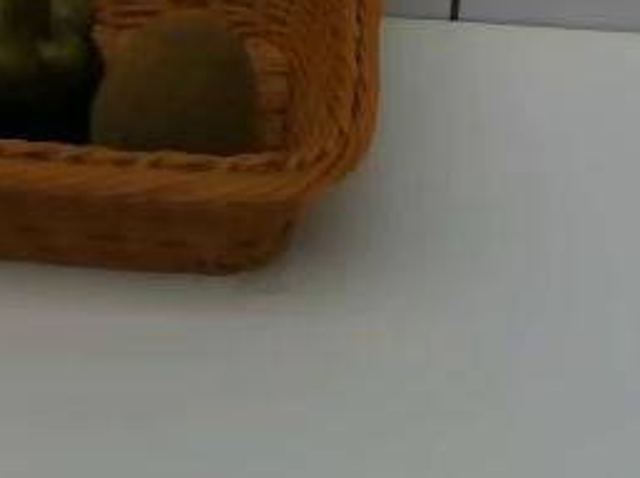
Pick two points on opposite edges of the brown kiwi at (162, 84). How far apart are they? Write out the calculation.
Real size ≈ 5.7 cm
Opposite edges: (103, 84), (255, 84)
Size in pixels = 255 − 103 = 152 px
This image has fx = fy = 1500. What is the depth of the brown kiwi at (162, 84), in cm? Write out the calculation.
Distance = focal length × real size ÷ size in pixels = 1500 × 5.7 ÷ 152 = 56.2 cm
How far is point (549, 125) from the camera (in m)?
0.675
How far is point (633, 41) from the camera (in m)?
0.726
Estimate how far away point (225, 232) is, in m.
0.558
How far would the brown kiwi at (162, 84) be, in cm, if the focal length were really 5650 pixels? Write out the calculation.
Distance = focal length × real size ÷ size in pixels = 5650 × 5.7 ÷ 152 = 211.9 cm
